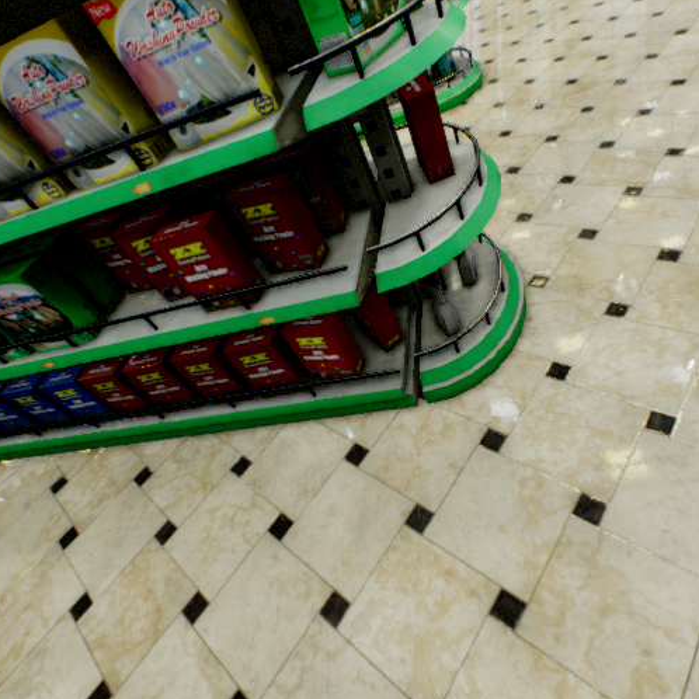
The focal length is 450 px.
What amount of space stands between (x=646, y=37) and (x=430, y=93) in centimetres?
360

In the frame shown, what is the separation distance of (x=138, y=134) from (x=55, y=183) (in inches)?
16.1

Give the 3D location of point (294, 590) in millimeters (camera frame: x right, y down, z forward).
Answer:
(-205, 933, 1779)

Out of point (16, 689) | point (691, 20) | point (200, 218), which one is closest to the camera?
point (200, 218)

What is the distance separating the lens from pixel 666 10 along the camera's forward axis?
13.0 ft

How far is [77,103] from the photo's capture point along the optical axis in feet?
4.37

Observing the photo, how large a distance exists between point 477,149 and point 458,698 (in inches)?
76.4

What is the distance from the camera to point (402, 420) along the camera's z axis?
6.88 feet

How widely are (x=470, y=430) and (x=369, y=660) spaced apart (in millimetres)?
921

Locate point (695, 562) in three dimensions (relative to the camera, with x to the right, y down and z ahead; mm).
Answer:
(1069, 655, 1298)

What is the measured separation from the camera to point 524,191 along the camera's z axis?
9.60 feet

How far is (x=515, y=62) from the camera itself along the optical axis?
4489 mm

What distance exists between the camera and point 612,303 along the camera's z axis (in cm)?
204

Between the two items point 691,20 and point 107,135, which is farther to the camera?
point 691,20

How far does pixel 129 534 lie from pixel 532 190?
3.08m

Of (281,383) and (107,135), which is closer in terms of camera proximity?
(107,135)

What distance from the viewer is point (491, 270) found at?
231 centimetres

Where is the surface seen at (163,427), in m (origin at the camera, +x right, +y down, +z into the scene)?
(-1.00, 0.42, 2.56)

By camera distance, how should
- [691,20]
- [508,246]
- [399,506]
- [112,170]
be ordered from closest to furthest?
[112,170], [399,506], [508,246], [691,20]

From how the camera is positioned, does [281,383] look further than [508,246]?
No

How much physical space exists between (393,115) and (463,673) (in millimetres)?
4478

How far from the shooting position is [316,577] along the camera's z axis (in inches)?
69.9

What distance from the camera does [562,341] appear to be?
79.6 inches
